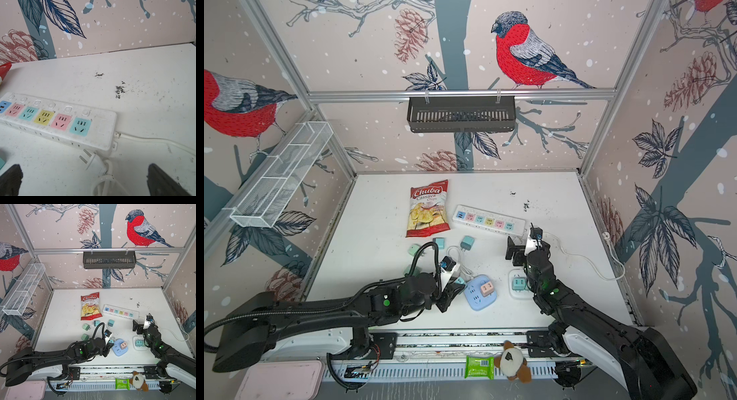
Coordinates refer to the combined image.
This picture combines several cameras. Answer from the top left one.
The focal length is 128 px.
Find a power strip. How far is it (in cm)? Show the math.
Pixel: (53, 119)
Endpoints: (47, 138), (56, 100)
Apparent span = sqrt((56 - 47)^2 + (138 - 100)^2) = 39 px
Actual span: about 8.2 cm
Distance from the camera = focal length * actual span / apparent span = 128 * 8.2 / 39 = 26.9 cm
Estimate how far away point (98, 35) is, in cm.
50.8
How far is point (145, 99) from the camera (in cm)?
30.5
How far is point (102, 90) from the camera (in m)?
0.349
